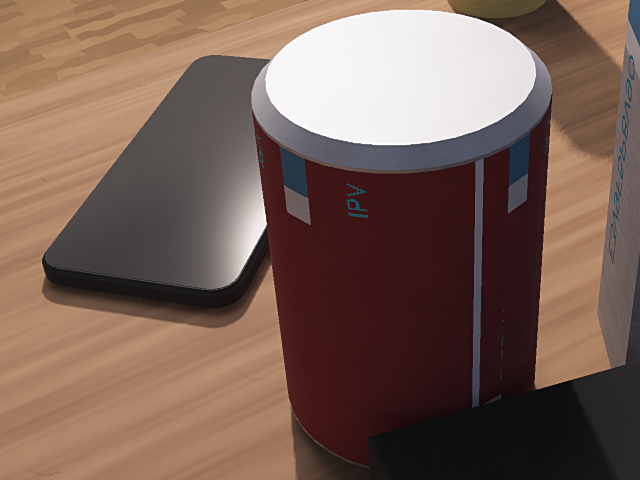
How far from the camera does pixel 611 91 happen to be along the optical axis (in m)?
0.47

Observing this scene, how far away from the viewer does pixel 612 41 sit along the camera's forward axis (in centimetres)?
50.4

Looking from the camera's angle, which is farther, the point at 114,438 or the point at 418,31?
the point at 114,438

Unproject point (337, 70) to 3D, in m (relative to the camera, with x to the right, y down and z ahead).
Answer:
(0.004, -0.042, 0.279)

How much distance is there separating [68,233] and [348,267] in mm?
166

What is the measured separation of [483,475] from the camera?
0.28 meters

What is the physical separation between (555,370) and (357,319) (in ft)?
0.30

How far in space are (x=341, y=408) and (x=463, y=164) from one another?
8.6 centimetres

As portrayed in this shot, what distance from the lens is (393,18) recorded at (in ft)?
0.98

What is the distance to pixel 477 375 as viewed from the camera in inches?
11.58

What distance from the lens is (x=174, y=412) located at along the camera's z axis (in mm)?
343

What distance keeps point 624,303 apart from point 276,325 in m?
0.11

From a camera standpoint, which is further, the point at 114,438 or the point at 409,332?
the point at 114,438

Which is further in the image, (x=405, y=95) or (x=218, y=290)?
(x=218, y=290)

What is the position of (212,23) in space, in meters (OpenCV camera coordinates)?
(-0.225, -0.454, 2.362)

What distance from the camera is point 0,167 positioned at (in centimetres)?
45.9

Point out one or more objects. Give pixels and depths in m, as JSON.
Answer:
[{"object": "phone", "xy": [177, 199], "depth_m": 0.417}]

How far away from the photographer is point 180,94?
478 mm
